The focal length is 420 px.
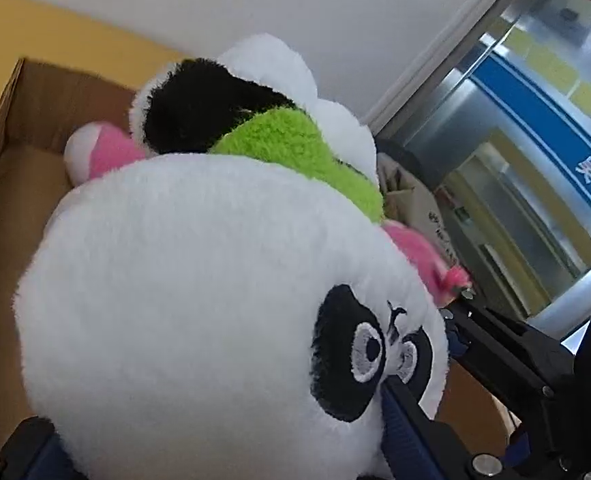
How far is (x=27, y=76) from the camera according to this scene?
9.49 inches

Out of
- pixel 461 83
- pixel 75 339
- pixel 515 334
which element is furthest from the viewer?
pixel 461 83

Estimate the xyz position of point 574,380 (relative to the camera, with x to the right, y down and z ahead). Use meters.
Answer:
(0.129, 0.059, 0.151)

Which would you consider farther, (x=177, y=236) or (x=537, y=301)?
(x=537, y=301)

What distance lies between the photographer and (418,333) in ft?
0.422

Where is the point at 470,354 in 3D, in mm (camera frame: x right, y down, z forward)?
(81, 51, 176)

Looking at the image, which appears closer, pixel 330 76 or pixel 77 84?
pixel 77 84

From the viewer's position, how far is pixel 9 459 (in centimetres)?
6.5

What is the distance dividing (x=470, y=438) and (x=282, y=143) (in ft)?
1.290

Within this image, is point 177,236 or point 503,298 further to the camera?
point 503,298

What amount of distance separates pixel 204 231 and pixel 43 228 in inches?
8.65

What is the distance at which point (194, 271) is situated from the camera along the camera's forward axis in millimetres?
83

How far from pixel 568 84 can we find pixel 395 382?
100.4 cm

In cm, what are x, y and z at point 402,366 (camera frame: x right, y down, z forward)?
(3.3, 3.7, 12.0)

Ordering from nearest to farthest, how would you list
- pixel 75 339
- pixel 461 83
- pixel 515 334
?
pixel 75 339, pixel 515 334, pixel 461 83

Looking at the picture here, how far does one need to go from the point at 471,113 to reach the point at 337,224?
1027 mm

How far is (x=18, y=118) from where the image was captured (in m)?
0.263

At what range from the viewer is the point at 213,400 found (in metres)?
0.075

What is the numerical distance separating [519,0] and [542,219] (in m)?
0.562

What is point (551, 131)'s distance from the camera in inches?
32.10

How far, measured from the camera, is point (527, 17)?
33.77 inches

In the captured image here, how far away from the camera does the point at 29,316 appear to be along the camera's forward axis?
81 millimetres

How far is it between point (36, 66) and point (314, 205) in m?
0.259
